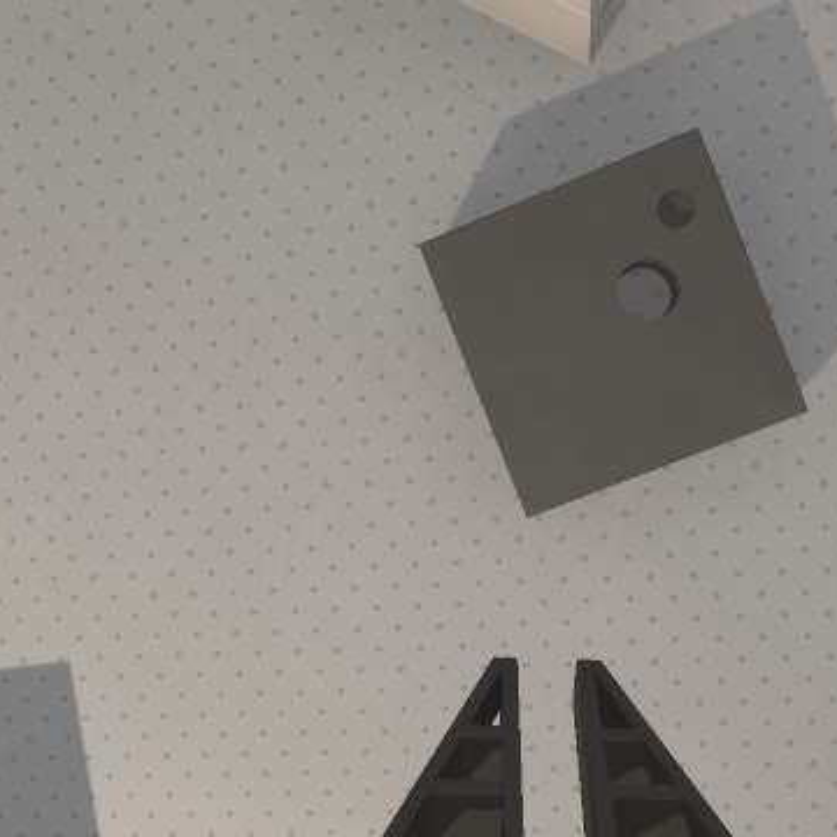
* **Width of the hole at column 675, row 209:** 1cm
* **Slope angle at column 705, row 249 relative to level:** 0°
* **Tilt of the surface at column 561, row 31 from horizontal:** 90°
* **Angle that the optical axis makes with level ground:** 79°
